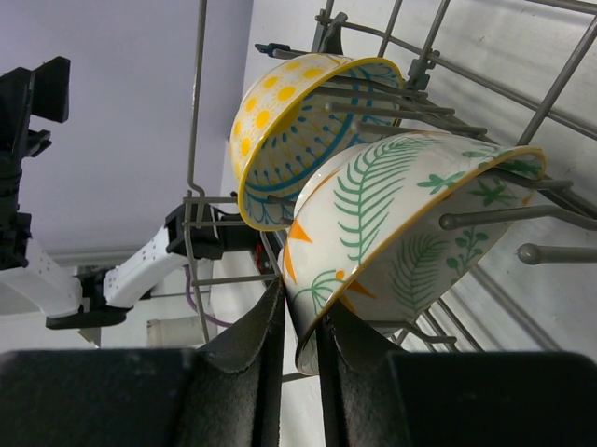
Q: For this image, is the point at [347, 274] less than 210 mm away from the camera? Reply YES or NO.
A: YES
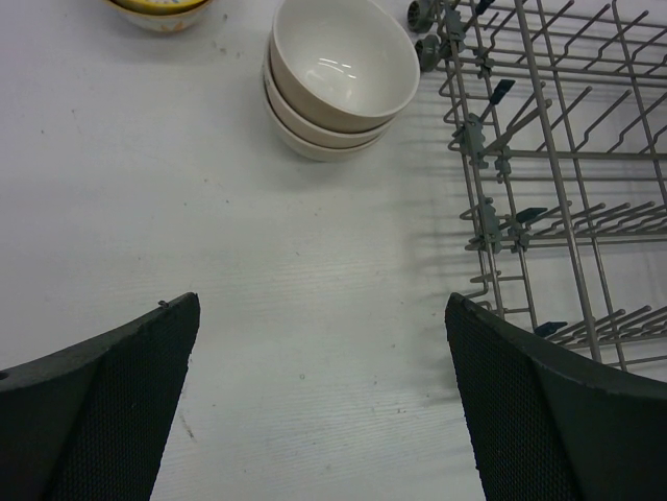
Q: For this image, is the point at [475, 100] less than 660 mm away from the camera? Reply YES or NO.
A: YES
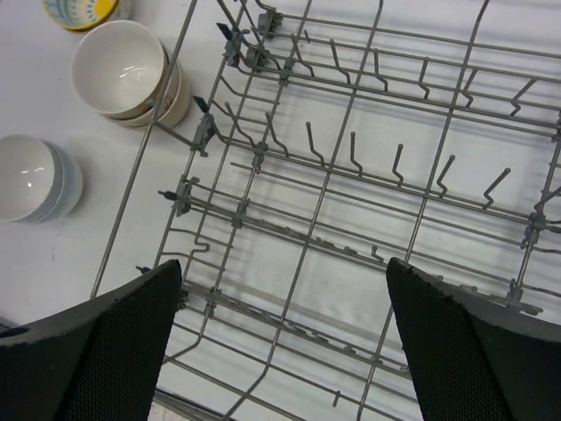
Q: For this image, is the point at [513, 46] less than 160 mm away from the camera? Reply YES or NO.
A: NO
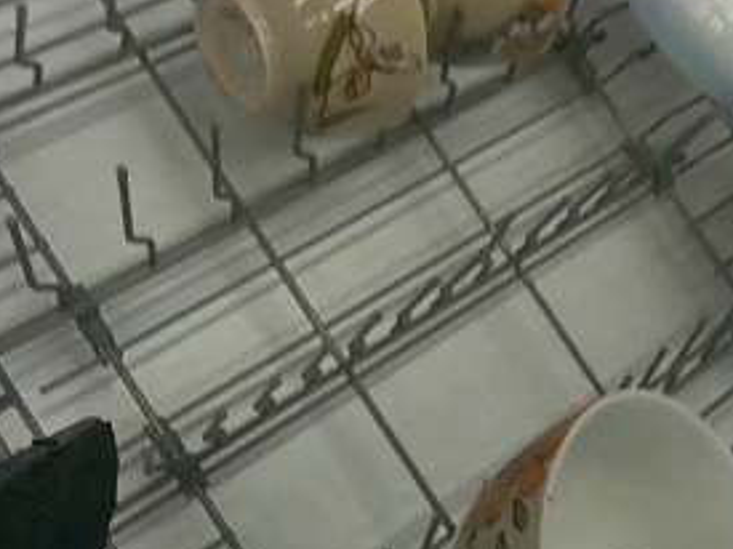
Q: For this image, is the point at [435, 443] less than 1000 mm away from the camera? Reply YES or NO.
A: YES
